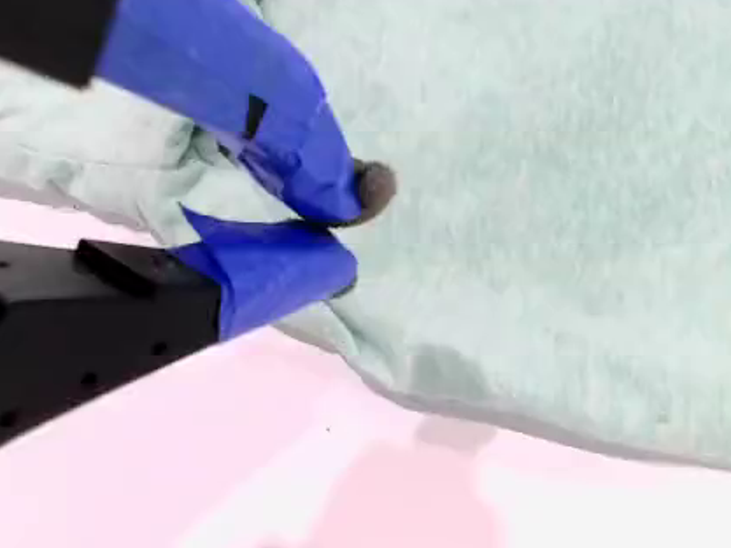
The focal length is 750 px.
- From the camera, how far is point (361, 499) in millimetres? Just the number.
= 149
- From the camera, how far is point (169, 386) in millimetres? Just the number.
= 185
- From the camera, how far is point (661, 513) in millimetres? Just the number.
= 122
